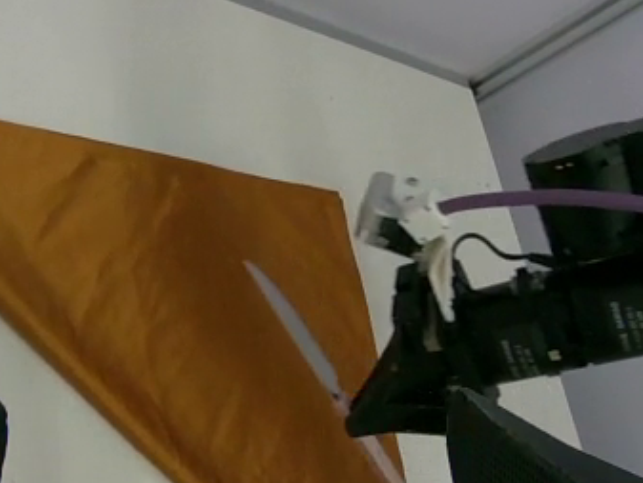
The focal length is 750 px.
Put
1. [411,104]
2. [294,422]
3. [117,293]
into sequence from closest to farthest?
[117,293]
[294,422]
[411,104]

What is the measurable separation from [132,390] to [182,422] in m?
0.043

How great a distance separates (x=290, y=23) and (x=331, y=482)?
44.6cm

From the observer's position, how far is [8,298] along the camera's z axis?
1.404 feet

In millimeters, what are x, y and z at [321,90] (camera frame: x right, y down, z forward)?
(-2, -147, 763)

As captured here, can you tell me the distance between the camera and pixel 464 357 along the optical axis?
0.411m

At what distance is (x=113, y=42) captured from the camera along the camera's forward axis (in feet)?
1.907

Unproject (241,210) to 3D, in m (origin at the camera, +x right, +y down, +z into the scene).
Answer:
(-0.066, -0.024, 0.611)

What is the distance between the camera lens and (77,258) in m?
0.480

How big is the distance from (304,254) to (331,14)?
0.306 m

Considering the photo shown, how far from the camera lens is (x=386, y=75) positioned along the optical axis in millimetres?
864

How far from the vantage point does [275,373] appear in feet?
1.871

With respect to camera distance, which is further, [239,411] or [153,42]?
[153,42]

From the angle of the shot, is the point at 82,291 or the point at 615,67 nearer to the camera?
the point at 82,291

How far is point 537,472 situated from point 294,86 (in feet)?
2.141

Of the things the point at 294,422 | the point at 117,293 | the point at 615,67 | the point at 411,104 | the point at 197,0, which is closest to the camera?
the point at 117,293

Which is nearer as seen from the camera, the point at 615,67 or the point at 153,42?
the point at 153,42

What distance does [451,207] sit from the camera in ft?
1.350

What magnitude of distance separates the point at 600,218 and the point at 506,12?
594 millimetres

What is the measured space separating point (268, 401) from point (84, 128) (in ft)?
0.787

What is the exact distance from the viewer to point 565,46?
3.249 feet

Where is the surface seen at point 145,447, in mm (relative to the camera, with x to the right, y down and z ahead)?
(-111, 131, 461)

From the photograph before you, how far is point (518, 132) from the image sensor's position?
103.5cm
